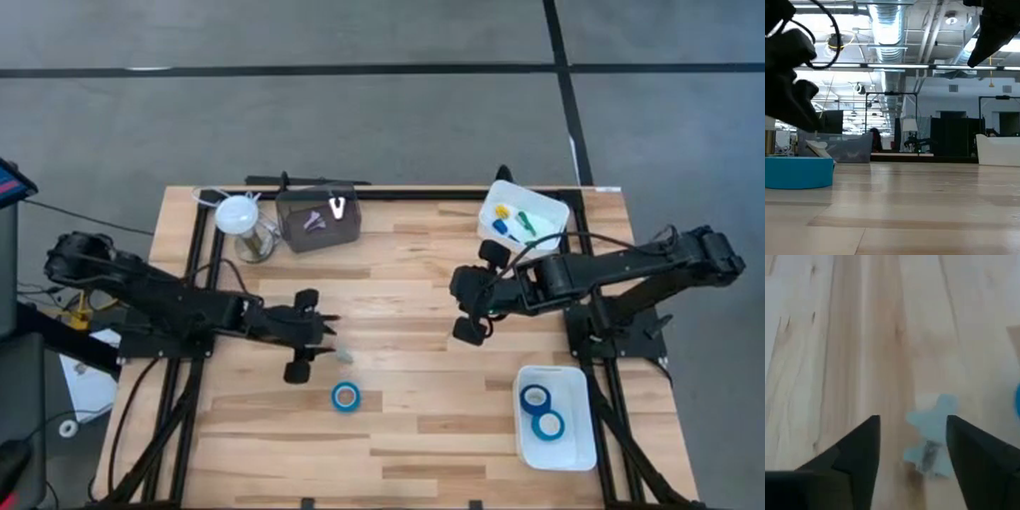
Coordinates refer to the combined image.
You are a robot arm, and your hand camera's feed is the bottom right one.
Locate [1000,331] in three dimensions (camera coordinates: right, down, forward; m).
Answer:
(0.097, -0.045, 0.204)

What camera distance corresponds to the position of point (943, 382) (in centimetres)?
18.7

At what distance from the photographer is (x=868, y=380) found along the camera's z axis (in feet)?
0.642

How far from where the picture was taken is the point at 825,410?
18.7cm

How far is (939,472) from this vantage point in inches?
6.11

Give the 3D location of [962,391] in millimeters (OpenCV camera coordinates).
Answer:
(55, 7, 182)

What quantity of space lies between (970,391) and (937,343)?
2.08 inches

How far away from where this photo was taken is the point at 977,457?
0.245 feet

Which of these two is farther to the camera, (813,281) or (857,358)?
(813,281)

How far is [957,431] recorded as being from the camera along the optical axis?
3.52 inches

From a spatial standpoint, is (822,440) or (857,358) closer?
(822,440)

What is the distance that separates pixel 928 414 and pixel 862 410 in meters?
0.052

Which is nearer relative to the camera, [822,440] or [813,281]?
[822,440]

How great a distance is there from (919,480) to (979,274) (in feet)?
0.696

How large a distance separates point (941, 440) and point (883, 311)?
0.459 feet

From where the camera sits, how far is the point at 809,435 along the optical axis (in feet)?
0.587

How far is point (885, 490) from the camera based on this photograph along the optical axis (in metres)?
0.155
